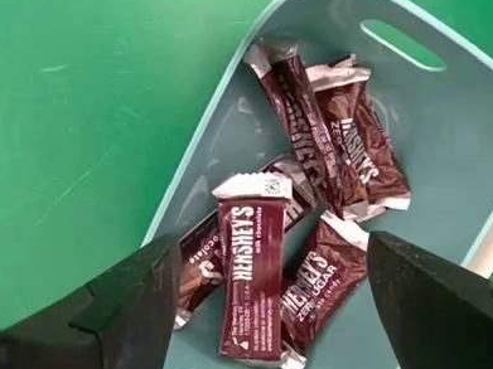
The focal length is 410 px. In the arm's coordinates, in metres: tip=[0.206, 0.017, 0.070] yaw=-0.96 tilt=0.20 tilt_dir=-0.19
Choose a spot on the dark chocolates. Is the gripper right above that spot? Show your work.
Dark chocolates: pixel (254, 266)
Spot straight below the gripper: (240, 209)
Error right in the image ≈ 0.005 m
Error up in the image ≈ -0.023 m
Image right, in the arm's axes = (cos(yaw), sin(yaw)) = (cos(-0.96), sin(-0.96)) = (0.574, -0.819)
Image up, in the arm's axes = (-sin(yaw), cos(yaw)) = (0.819, 0.574)
Move = error right × image right + error up × image up = 0.005 × (0.574, -0.819) + (-0.023) × (0.819, 0.574) = (-0.016, -0.017) m
Goal = tip + move = (0.206, 0.017) + (-0.016, -0.017) = (0.190, 0.000) m
Length of the move = √((-0.016)² + (-0.017)²) = 0.023 m
Lined up (within 0.02 m)? 0.023 ≥ 0.02, so no
